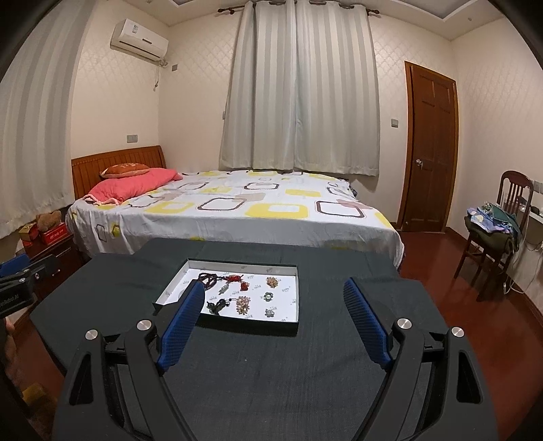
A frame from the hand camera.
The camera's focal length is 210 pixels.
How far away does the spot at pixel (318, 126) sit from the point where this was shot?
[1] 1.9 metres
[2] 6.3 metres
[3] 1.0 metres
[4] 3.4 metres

1

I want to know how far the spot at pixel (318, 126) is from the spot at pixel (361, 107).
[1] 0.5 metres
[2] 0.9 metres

1

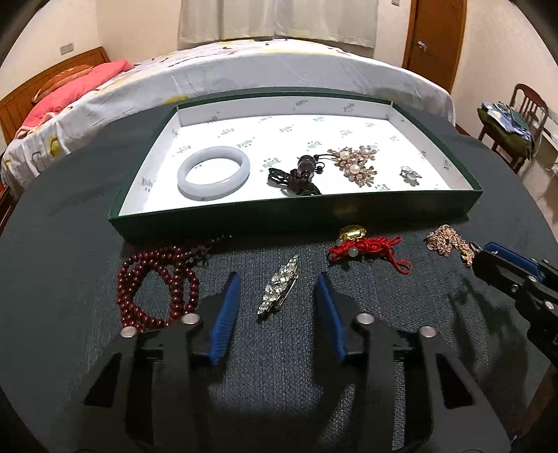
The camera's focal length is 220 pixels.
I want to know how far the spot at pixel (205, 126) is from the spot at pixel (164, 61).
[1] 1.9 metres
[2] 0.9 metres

2

